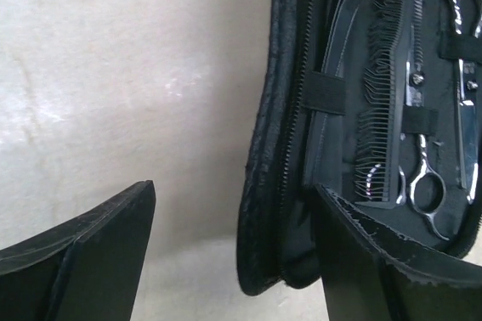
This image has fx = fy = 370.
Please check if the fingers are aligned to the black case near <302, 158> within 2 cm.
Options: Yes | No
No
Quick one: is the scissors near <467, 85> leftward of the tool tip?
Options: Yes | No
No
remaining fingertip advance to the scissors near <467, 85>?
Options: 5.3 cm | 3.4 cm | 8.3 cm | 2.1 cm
8.3 cm
